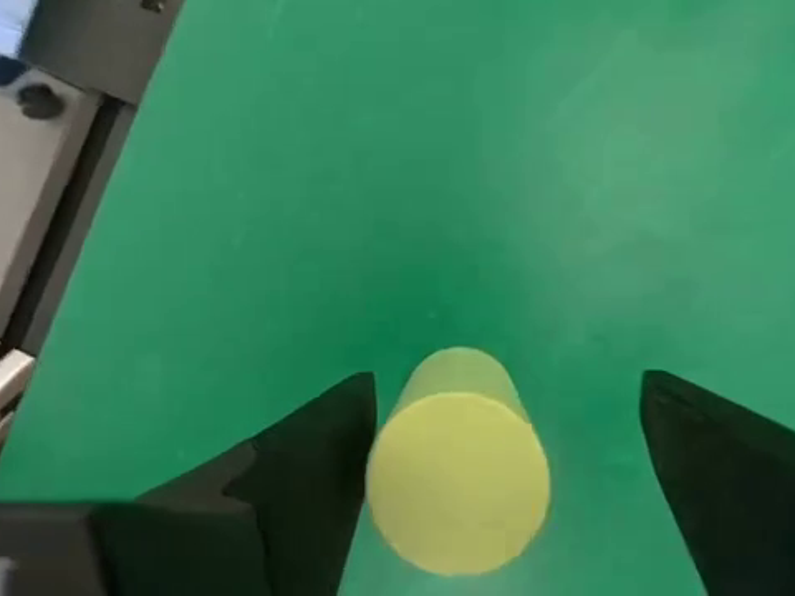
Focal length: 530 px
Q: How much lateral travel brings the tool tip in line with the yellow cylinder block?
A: 0.010 m left
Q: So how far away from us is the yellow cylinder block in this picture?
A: 0.080 m
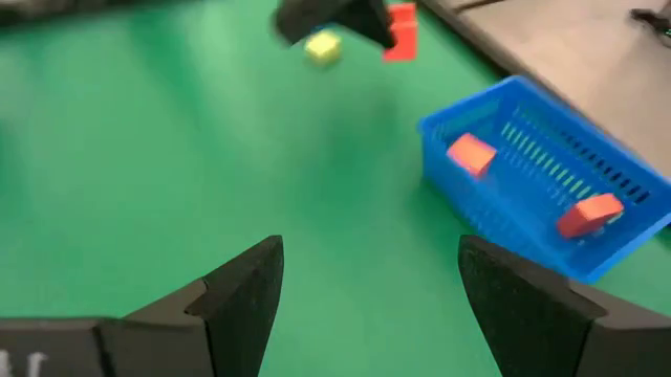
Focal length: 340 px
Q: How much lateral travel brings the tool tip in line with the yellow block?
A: 0.028 m left
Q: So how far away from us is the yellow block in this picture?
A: 0.386 m
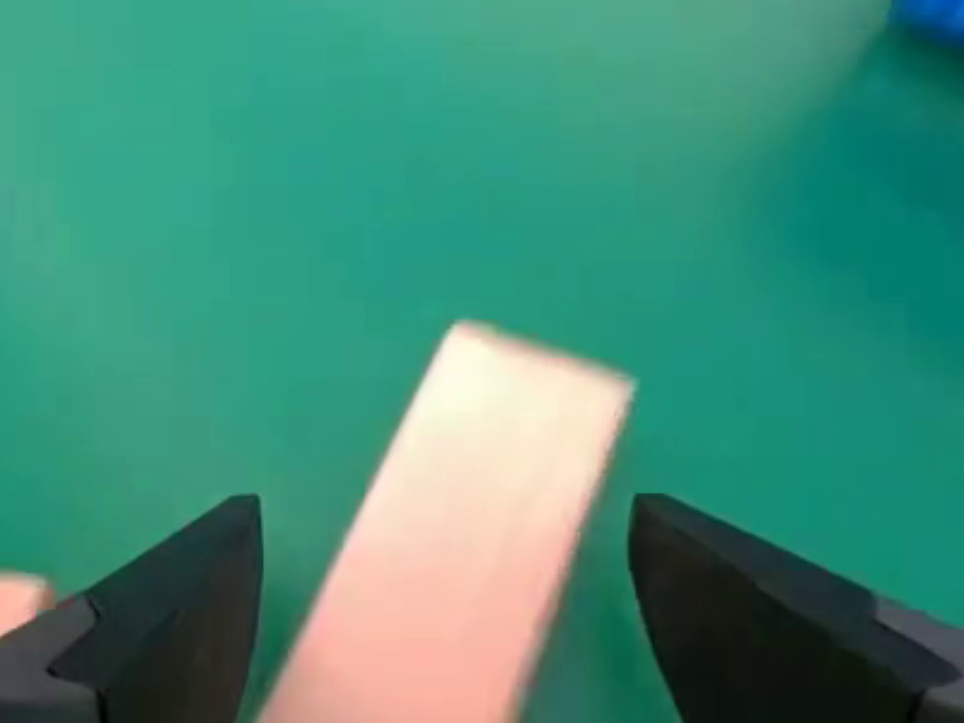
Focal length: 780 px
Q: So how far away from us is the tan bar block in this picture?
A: 0.110 m
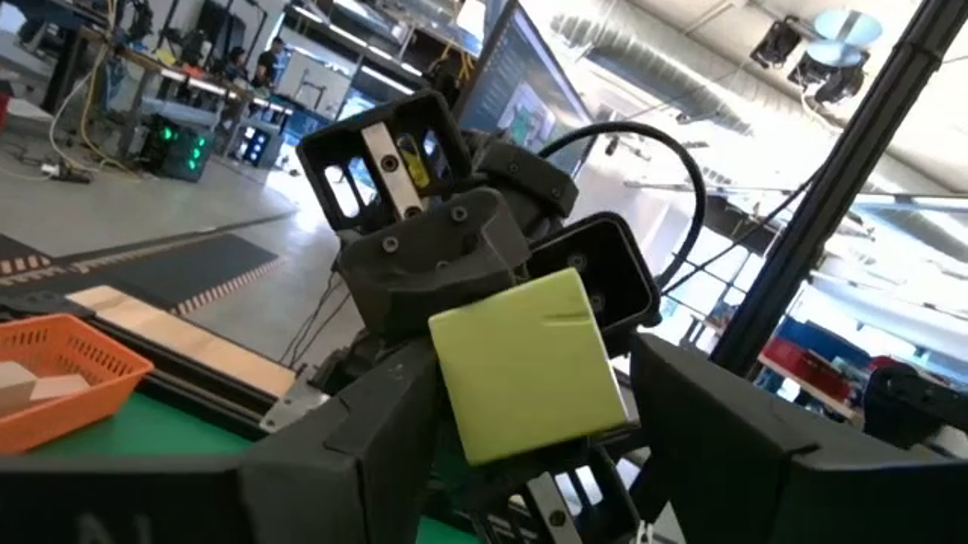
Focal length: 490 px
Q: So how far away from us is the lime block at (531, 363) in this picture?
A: 0.097 m
